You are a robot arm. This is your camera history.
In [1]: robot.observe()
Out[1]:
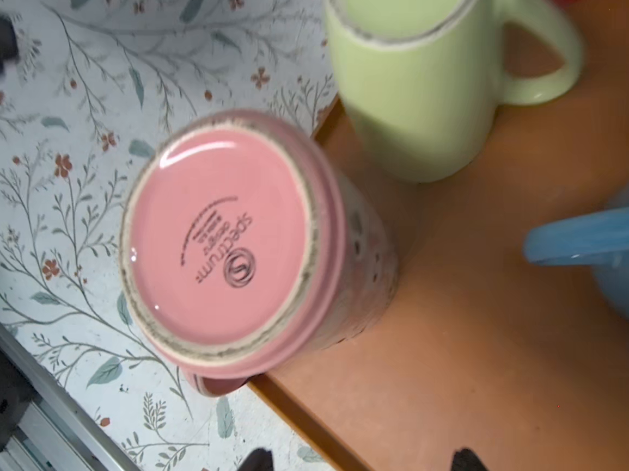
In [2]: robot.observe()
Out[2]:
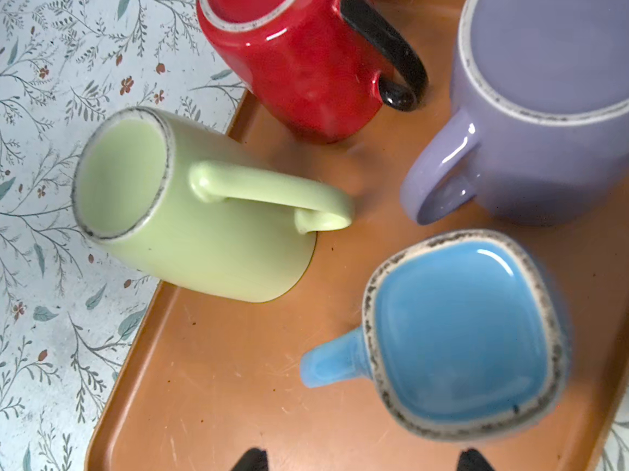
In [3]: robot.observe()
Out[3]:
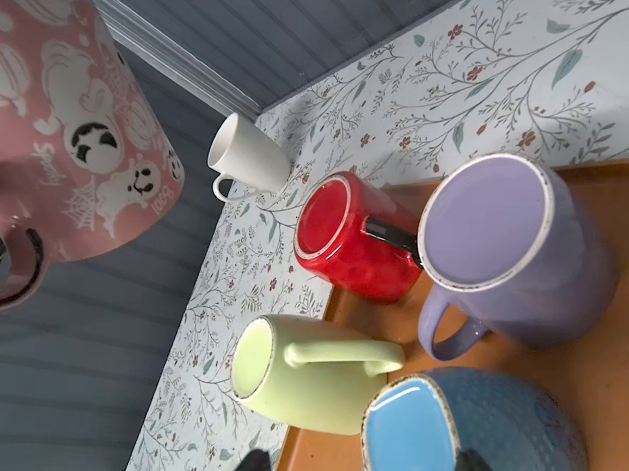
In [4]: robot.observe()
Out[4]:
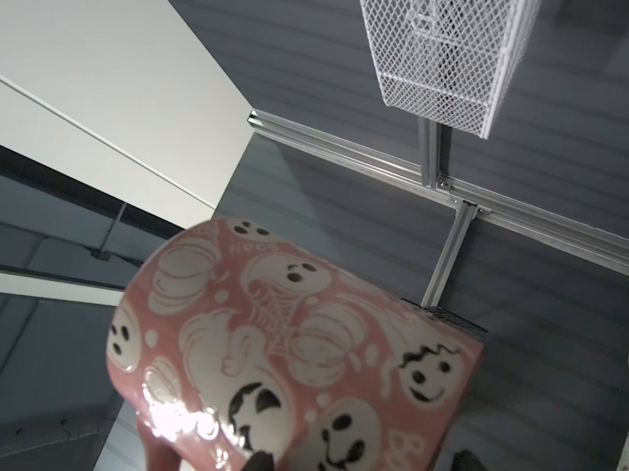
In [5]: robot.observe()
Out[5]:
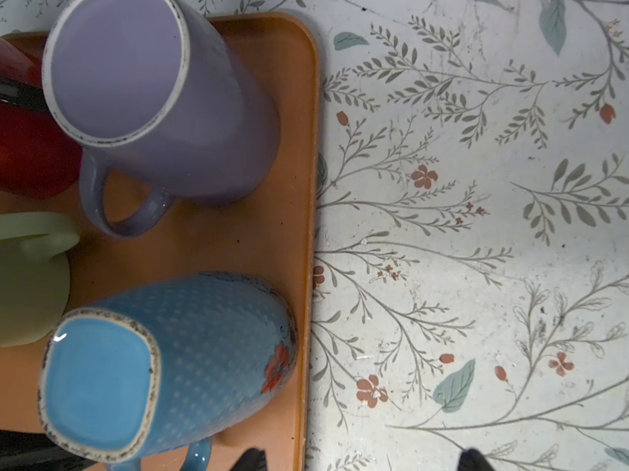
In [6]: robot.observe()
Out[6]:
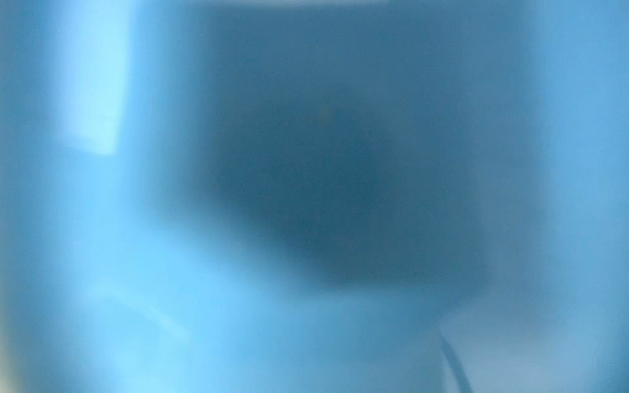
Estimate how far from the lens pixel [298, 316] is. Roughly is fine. About 69 millimeters
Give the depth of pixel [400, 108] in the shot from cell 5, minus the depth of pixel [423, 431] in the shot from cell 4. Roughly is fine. 140 millimeters
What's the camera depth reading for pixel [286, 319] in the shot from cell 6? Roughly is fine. About 68 millimeters
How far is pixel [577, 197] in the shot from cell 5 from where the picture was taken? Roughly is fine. About 192 millimeters
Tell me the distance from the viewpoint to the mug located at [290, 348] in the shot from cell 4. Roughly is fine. About 109 millimeters
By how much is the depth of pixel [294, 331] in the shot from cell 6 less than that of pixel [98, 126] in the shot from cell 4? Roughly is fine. 1728 millimeters
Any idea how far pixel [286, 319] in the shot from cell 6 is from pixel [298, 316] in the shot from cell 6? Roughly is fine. About 4 millimeters
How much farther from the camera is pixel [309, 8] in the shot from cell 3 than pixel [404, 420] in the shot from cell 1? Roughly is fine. 363 millimeters
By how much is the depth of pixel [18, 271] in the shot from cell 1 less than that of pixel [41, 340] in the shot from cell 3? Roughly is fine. 344 millimeters
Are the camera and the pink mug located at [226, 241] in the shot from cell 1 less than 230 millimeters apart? Yep
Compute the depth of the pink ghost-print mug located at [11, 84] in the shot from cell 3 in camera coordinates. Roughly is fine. About 148 millimeters
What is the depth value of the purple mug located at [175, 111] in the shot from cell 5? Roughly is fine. About 169 millimeters
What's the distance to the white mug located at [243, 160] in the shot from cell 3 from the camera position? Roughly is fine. About 537 millimeters
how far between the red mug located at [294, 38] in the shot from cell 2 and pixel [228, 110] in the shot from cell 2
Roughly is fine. About 136 millimeters
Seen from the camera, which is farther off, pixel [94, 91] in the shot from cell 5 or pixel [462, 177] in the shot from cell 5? Pixel [462, 177] in the shot from cell 5
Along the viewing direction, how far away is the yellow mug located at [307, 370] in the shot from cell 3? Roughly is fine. About 253 millimeters
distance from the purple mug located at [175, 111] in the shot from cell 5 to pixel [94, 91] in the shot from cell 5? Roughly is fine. About 42 millimeters
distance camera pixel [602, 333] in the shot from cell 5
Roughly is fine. About 179 millimeters
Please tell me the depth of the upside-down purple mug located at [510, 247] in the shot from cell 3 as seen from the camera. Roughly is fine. About 158 millimeters
